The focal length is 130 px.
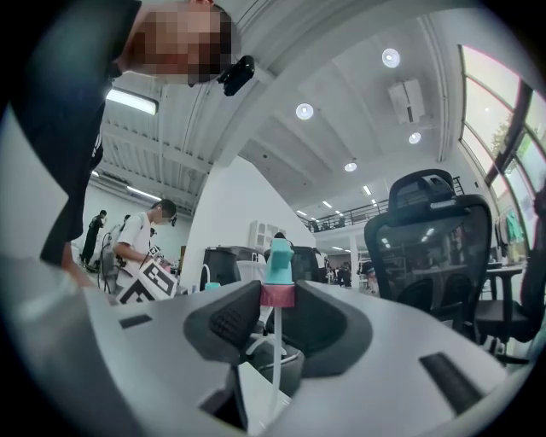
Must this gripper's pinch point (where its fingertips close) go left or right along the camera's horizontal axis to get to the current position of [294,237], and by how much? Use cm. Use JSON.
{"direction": "right", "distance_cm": 51.0}

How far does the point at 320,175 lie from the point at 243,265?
5.69 m

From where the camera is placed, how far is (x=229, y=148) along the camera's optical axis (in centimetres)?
162.6

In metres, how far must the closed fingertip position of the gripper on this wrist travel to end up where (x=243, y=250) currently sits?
1.45

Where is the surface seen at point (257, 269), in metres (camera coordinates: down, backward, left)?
(0.456, -1.076, 0.182)

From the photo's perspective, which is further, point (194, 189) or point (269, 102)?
point (194, 189)

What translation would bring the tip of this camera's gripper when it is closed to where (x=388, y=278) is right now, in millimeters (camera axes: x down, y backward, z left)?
(148, -215, -369)

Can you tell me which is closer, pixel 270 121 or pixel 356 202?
pixel 270 121

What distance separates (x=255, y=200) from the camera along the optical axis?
3244mm

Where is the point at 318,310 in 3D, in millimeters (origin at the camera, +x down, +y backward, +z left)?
(62, -73, -27)

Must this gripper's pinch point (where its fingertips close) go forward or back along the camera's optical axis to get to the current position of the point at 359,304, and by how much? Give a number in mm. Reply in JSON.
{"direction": "back", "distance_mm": 49}

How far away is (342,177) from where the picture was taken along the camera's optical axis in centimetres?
533.9

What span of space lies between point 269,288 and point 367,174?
6.22 metres

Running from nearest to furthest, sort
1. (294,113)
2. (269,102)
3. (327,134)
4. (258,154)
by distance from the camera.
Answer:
(269,102) < (294,113) < (327,134) < (258,154)

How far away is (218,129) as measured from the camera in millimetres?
1606

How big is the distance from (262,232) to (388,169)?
17.897ft

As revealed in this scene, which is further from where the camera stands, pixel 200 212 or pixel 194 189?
pixel 194 189

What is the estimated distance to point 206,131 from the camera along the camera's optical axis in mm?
1631

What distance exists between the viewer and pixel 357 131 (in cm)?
347.6

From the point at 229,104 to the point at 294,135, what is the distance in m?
3.14

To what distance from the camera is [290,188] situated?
21.160 feet

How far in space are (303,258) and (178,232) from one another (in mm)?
4280

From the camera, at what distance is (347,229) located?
5.07 m

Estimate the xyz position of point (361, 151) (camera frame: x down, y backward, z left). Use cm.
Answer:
(-256.0, -420.1, -323.6)

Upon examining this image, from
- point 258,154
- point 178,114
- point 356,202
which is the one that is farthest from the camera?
point 356,202

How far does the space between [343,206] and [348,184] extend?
43.98 inches

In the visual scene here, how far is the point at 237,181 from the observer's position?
9.836 feet
